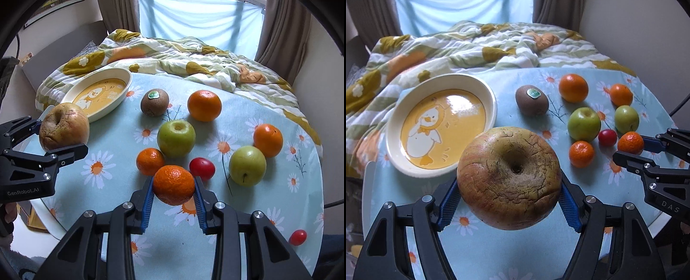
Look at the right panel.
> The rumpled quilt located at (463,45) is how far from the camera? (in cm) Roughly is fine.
65 cm
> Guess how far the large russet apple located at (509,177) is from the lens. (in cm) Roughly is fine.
8 cm
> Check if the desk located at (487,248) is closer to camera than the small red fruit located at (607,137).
yes
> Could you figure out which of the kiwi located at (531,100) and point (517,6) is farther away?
point (517,6)
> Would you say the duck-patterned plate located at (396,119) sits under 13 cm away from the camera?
no
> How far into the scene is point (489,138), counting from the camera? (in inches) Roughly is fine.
4 in
